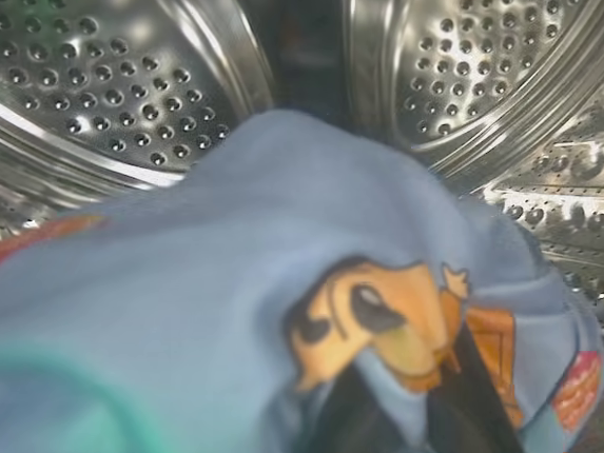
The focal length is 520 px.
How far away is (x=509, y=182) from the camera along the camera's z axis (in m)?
0.351

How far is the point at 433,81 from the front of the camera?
0.347 meters

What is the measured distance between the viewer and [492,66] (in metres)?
0.340

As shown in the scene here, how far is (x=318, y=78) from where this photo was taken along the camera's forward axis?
0.339 metres

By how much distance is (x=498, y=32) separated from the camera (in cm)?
32.8

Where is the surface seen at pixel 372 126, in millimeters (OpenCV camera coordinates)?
(49, -69, 356)

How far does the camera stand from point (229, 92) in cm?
34.9

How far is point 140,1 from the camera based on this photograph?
12.73 inches

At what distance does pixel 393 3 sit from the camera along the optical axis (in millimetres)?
317

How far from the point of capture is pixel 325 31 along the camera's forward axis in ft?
1.057
